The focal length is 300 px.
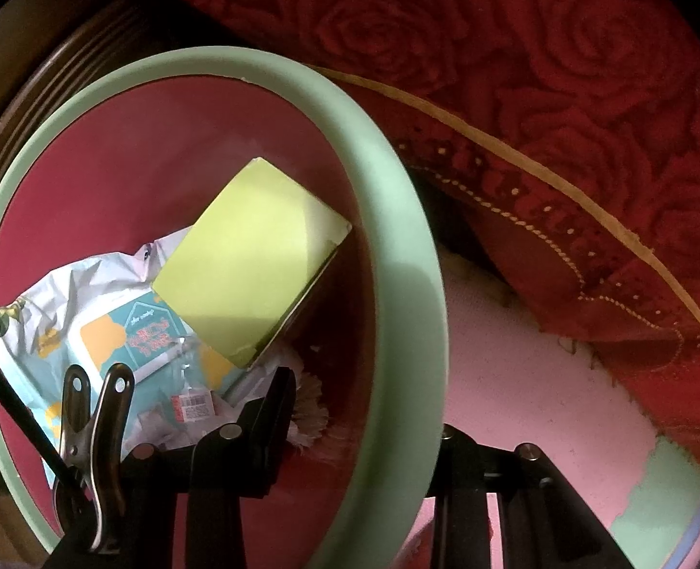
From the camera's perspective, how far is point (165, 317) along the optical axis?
0.207 metres

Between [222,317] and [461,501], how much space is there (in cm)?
9.0

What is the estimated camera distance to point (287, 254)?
95mm

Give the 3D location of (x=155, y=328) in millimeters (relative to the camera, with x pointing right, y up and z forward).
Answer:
(-160, -35, 199)

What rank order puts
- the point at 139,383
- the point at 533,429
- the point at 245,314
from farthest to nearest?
the point at 533,429 > the point at 139,383 > the point at 245,314

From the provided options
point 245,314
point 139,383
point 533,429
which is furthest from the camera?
point 533,429

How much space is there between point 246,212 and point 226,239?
0.012 metres

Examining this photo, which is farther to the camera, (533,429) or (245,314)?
(533,429)

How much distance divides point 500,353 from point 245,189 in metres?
0.340

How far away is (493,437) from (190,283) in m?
0.358

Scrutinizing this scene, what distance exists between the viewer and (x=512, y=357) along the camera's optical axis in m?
0.319

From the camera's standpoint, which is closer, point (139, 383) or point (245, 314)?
point (245, 314)

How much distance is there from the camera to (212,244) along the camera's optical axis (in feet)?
0.301

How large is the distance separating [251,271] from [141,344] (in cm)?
17.2

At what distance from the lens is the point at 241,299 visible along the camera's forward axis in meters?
0.093

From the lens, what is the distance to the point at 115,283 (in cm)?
17.3

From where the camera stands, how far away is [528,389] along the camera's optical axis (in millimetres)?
306

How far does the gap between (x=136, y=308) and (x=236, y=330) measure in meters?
0.164

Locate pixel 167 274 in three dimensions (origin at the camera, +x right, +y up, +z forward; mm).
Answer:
(-65, 4, 89)

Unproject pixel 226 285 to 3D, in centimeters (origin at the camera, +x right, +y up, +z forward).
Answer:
(-4.2, 0.0, 9.2)

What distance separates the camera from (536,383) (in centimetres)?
30.9

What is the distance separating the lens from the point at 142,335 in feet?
0.622
